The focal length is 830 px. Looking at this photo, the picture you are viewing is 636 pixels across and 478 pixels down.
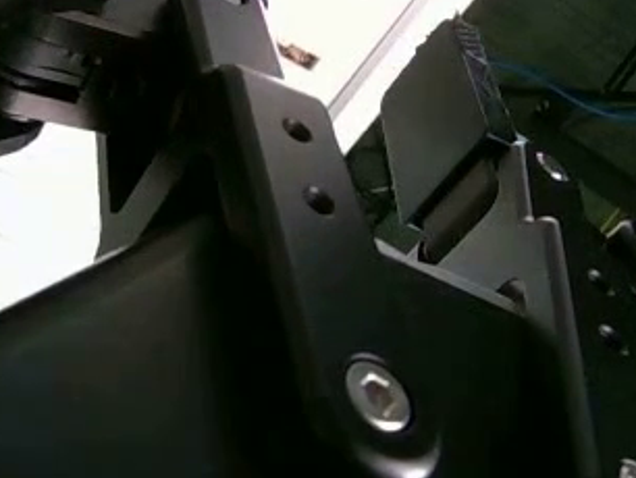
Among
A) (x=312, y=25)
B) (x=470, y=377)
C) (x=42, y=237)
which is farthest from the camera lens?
(x=42, y=237)

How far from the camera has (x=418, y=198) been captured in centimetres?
14.4

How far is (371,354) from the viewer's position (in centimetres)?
7.3

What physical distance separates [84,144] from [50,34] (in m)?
0.27

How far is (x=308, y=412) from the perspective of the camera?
0.216ft

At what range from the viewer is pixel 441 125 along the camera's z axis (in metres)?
0.15

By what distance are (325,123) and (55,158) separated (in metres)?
0.30

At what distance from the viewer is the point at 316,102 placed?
101mm

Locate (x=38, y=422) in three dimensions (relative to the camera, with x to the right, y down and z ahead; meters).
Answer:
(-0.020, 0.013, 0.061)

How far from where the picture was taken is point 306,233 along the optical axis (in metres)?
0.08

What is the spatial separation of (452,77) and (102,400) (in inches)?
4.07

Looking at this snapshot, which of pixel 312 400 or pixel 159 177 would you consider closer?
pixel 312 400

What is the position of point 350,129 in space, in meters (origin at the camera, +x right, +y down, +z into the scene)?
(0.014, -0.048, 0.364)

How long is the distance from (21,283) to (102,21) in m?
0.35

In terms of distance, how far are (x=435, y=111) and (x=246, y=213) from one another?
0.08 meters

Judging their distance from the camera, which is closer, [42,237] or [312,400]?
[312,400]

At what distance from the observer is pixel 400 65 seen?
0.34 meters

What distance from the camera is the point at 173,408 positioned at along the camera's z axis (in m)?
0.07

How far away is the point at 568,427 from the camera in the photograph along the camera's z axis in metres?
0.08

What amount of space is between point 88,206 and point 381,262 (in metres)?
0.33

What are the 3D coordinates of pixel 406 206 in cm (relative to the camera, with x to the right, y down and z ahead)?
(1.6, -0.6, 14.8)

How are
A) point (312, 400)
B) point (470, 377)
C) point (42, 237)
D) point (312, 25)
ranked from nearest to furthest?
point (312, 400), point (470, 377), point (312, 25), point (42, 237)

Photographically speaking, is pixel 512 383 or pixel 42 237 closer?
pixel 512 383
